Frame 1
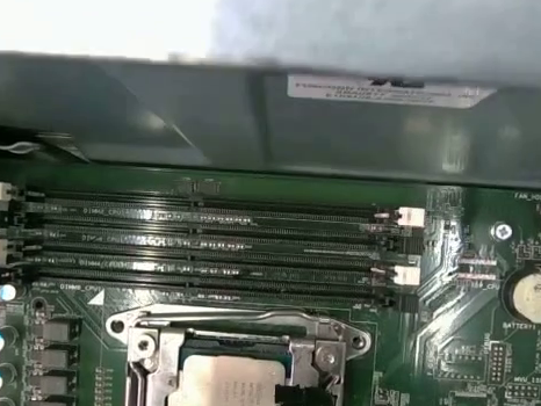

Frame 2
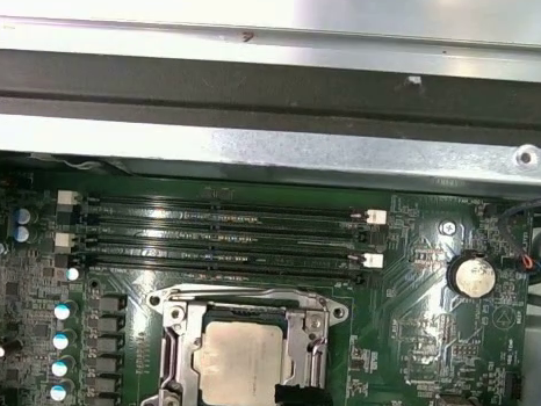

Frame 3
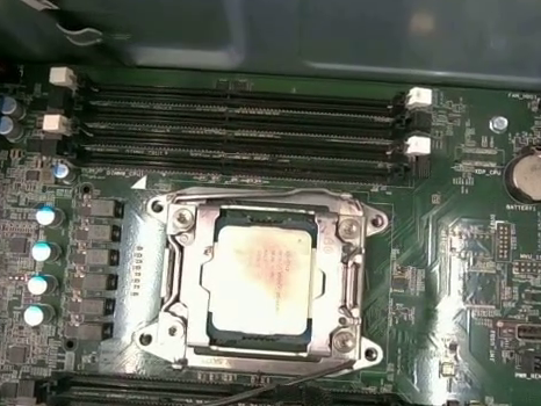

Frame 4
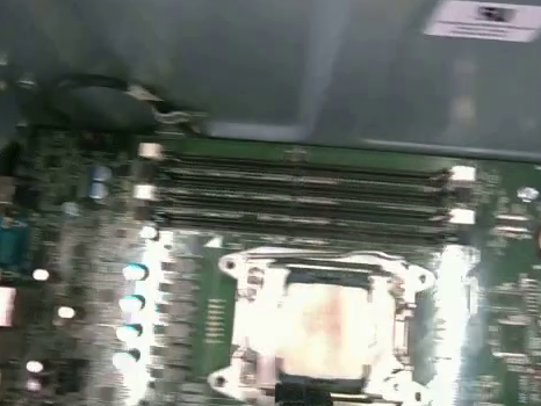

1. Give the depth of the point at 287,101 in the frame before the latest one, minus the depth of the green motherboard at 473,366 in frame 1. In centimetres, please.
2.9 cm
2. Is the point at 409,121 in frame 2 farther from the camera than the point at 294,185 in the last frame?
No
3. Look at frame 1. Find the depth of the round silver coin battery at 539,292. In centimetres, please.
17.2 cm
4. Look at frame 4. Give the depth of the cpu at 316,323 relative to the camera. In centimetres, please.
21.6 cm
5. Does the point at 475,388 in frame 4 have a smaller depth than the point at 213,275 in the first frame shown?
No
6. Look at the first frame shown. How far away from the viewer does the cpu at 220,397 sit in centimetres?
17.2 cm
